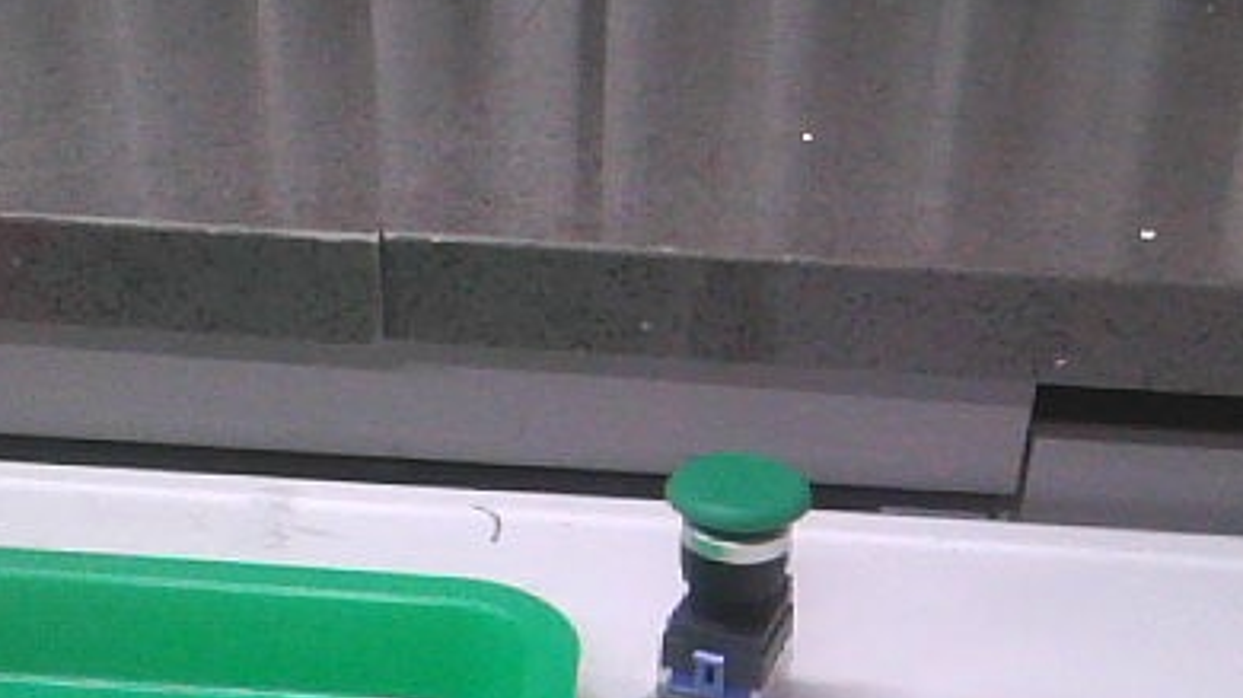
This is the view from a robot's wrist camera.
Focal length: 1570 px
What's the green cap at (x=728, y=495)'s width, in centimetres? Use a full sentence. The physical width of the green cap at (x=728, y=495) comes out to 3.7 centimetres.
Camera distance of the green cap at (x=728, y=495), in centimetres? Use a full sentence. The camera sees the green cap at (x=728, y=495) at a depth of 40.4 centimetres.
